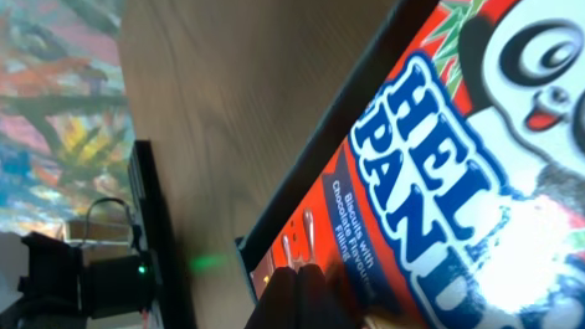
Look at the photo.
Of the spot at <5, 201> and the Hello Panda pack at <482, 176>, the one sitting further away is the spot at <5, 201>.
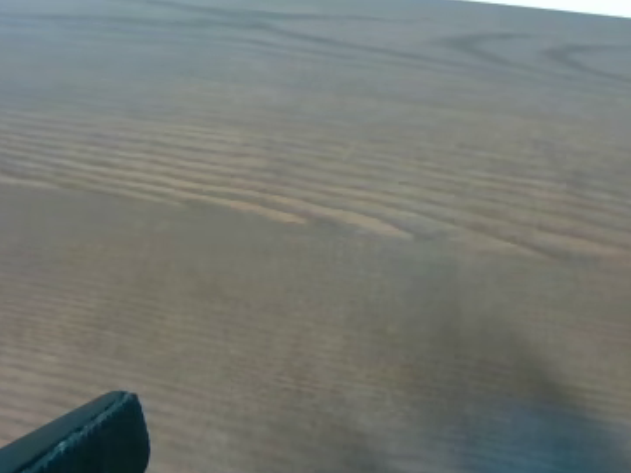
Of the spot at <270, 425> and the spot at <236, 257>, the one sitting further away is the spot at <236, 257>.
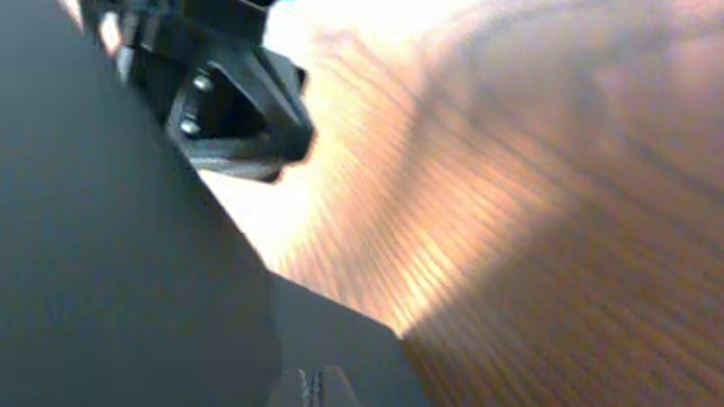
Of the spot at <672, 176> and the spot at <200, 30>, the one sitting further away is the spot at <200, 30>.
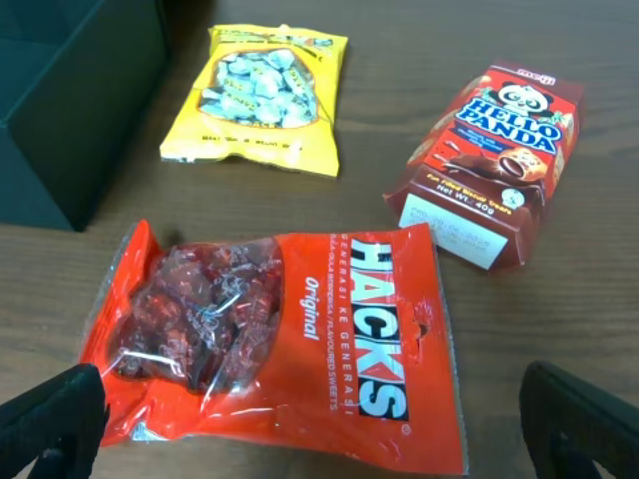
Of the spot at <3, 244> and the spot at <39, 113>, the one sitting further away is the spot at <3, 244>.
